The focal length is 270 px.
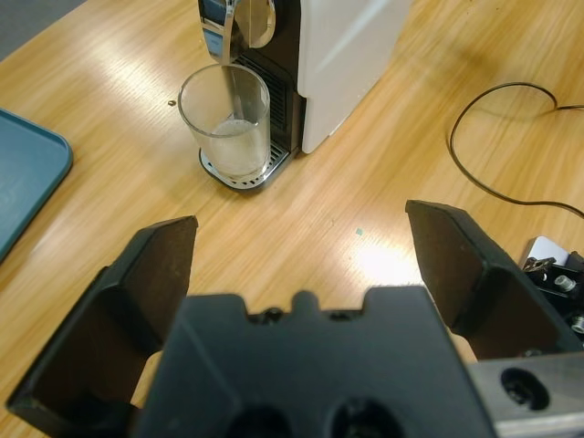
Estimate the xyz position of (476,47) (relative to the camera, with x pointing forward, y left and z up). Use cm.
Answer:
(40.4, -27.1, 28.6)

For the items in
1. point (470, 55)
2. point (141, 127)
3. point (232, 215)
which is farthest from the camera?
point (470, 55)

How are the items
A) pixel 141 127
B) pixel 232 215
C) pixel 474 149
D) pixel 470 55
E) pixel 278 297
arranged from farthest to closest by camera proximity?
pixel 470 55, pixel 474 149, pixel 141 127, pixel 232 215, pixel 278 297

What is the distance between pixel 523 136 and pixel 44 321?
602 millimetres

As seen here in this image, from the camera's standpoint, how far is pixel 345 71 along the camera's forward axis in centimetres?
25.3

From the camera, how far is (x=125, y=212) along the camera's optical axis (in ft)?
0.97

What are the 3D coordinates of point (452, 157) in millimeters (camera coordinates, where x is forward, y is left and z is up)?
(344, -196, 100)

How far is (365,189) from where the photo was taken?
0.32 m

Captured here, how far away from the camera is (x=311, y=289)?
284 millimetres

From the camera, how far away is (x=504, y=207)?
1.077 ft

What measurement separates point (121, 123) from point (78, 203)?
0.354 feet

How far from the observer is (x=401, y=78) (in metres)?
0.38

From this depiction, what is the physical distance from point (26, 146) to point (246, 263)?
29.4cm

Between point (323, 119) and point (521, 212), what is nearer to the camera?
point (323, 119)

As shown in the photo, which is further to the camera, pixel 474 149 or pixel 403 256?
pixel 474 149

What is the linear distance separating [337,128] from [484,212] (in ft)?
0.68

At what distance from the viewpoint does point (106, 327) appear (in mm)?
72

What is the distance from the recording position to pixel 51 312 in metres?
0.26

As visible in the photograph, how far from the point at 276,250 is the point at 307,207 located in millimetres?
62

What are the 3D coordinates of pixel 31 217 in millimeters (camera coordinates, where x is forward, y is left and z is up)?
(280, 281, 20)

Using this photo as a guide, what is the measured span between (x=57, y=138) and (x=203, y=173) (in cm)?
17.1

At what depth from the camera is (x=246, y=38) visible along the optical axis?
0.18 m

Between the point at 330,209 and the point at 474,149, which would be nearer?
the point at 330,209
